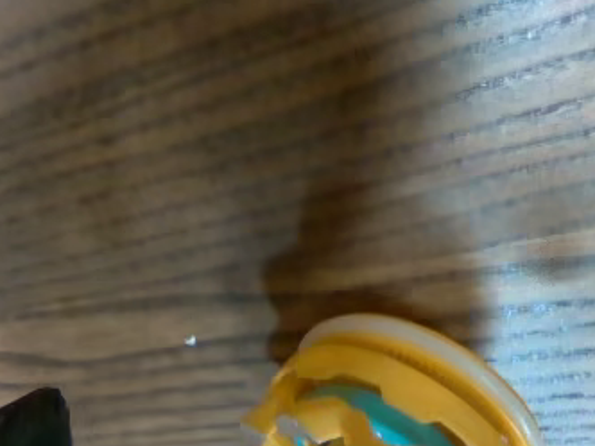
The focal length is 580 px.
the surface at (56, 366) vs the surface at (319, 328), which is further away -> surface at (56, 366)
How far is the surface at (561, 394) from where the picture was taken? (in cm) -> 12.3
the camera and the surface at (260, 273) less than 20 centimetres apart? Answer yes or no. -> yes
